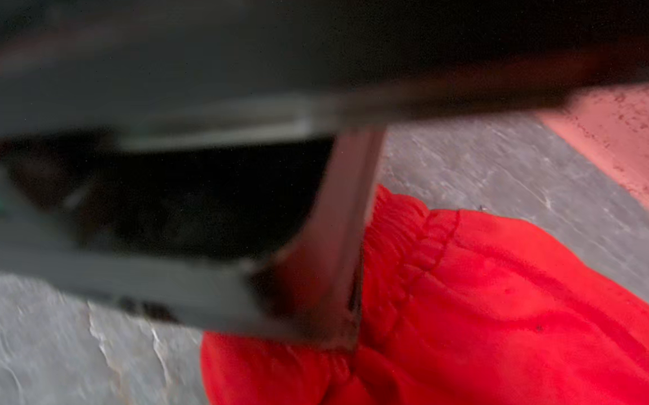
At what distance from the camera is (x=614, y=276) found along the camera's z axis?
285 millimetres

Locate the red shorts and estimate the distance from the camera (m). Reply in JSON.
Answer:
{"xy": [555, 396], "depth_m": 0.164}

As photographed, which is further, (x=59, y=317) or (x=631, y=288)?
(x=631, y=288)

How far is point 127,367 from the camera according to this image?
0.15 meters

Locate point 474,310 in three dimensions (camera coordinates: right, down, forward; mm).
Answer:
(62, 44, 171)

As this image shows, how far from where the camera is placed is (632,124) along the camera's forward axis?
37.9cm

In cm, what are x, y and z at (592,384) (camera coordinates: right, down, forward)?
(11.0, 7.2, 17.2)

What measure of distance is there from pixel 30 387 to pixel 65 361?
0.047 ft

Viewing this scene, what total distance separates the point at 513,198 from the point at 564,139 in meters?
0.12

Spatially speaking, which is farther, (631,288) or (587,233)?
(587,233)

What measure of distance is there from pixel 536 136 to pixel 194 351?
1.133 ft

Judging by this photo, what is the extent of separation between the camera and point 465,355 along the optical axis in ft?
0.53

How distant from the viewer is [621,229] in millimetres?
323

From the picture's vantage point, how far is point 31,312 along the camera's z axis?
147mm

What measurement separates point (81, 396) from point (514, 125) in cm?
38.3

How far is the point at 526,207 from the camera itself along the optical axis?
30.5 centimetres

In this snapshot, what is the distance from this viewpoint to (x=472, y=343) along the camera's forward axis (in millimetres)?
165
